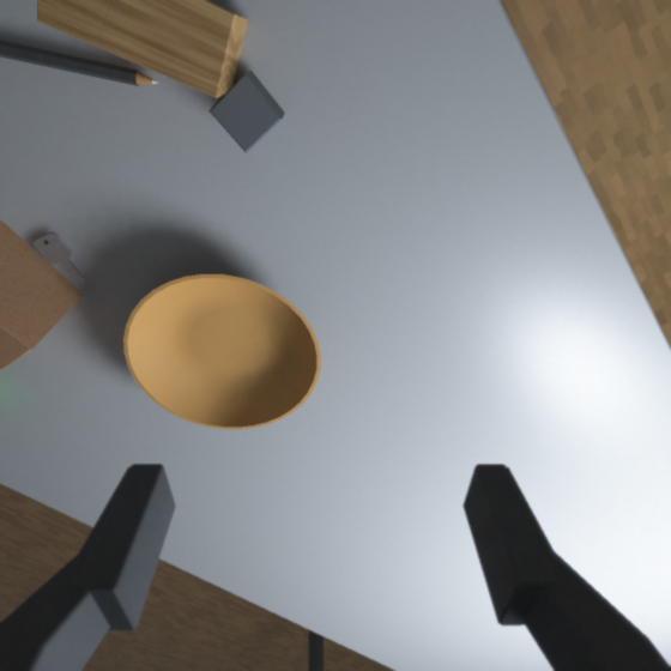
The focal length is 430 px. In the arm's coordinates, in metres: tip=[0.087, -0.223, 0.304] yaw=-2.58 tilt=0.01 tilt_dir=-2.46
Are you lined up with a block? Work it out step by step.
Block: pixel (158, 36)
Where the gripper would land: (318, 200)
Error right in the image ≈ -0.079 m
Error up in the image ≈ 0.094 m
Image right, in the arm's axes = (cos(yaw), sin(yaw)) = (cos(-2.58), sin(-2.58)) = (-0.846, -0.533)
Image up, in the arm's axes = (-sin(yaw), cos(yaw)) = (0.533, -0.846)
Move = error right × image right + error up × image up = -0.079 × (-0.846, -0.533) + 0.094 × (0.533, -0.846) = (0.117, -0.037) m
Target = tip + move = (0.087, -0.223) + (0.117, -0.037) = (0.204, -0.260) m
Length of the move = √(0.117² + (-0.037)²) = 0.123 m
Lined up (within 0.02 m)? 0.123 ≥ 0.02, so no
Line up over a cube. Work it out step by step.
Cube: pixel (247, 112)
Where the gripper would land: (318, 200)
Error right in the image ≈ -0.042 m
Error up in the image ≈ 0.059 m
Image right, in the arm's axes = (cos(yaw), sin(yaw)) = (cos(-2.58), sin(-2.58)) = (-0.846, -0.533)
Image up, in the arm's axes = (-sin(yaw), cos(yaw)) = (0.533, -0.846)
Move = error right × image right + error up × image up = -0.042 × (-0.846, -0.533) + 0.059 × (0.533, -0.846) = (0.067, -0.028) m
Target = tip + move = (0.087, -0.223) + (0.067, -0.028) = (0.154, -0.251) m
Length of the move = √(0.067² + (-0.028)²) = 0.073 m
Already lined up (within 0.02 m)? 0.073 ≥ 0.02, so no
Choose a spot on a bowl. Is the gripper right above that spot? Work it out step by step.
Bowl: pixel (222, 351)
Where the gripper would land: (318, 200)
Error right in the image ≈ -0.084 m
Error up in the image ≈ -0.132 m
Image right, in the arm's axes = (cos(yaw), sin(yaw)) = (cos(-2.58), sin(-2.58)) = (-0.846, -0.533)
Image up, in the arm's axes = (-sin(yaw), cos(yaw)) = (0.533, -0.846)
Move = error right × image right + error up × image up = -0.084 × (-0.846, -0.533) + (-0.132) × (0.533, -0.846) = (0.001, 0.156) m
Target = tip + move = (0.087, -0.223) + (0.001, 0.156) = (0.088, -0.067) m
Length of the move = √(0.001² + 0.156²) = 0.156 m
Lined up (within 0.02 m)? 0.156 ≥ 0.02, so no
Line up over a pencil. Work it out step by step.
Pencil: pixel (73, 64)
Where the gripper would land: (318, 200)
Error right in the image ≈ -0.144 m
Error up in the image ≈ 0.079 m
Image right, in the arm's axes = (cos(yaw), sin(yaw)) = (cos(-2.58), sin(-2.58)) = (-0.846, -0.533)
Image up, in the arm's axes = (-sin(yaw), cos(yaw)) = (0.533, -0.846)
Move = error right × image right + error up × image up = -0.144 × (-0.846, -0.533) + 0.079 × (0.533, -0.846) = (0.164, 0.010) m
Target = tip + move = (0.087, -0.223) + (0.164, 0.010) = (0.251, -0.213) m
Length of the move = √(0.164² + 0.010²) = 0.164 m
Already lined up (within 0.02 m)? 0.164 ≥ 0.02, so no
